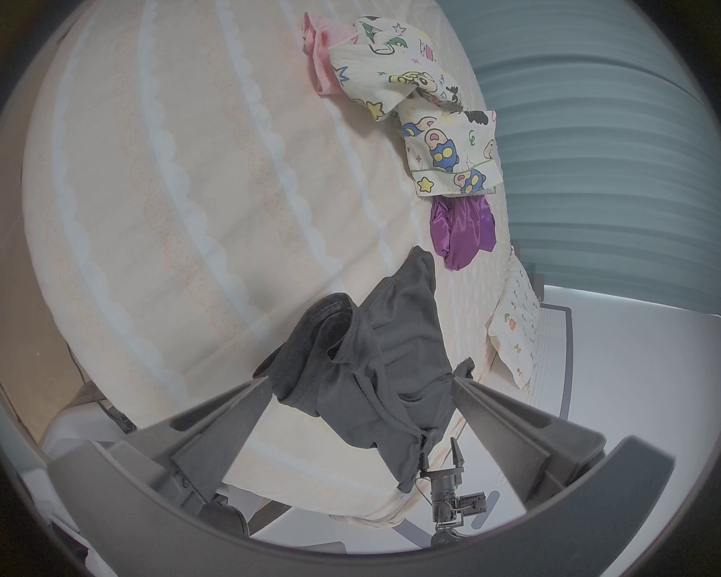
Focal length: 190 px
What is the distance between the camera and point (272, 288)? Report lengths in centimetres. Around 14.4 cm.
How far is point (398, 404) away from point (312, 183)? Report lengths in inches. It's about 11.5 in.
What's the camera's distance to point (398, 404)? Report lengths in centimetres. That's 25.2 cm.
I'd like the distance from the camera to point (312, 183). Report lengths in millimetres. Point (312, 183) sits about 155 mm away.
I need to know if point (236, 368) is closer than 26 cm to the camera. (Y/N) Y.
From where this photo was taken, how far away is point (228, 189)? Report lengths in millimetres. It's 111 mm away.
